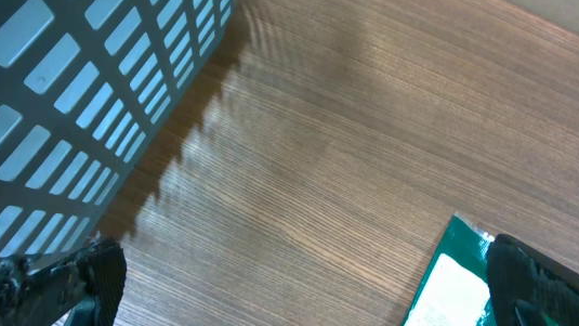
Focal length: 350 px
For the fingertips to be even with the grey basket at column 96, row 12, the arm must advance 94 millimeters.
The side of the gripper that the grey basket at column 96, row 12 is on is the left.
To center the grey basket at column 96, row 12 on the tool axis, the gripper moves 95 millimeters left and 51 millimeters up.
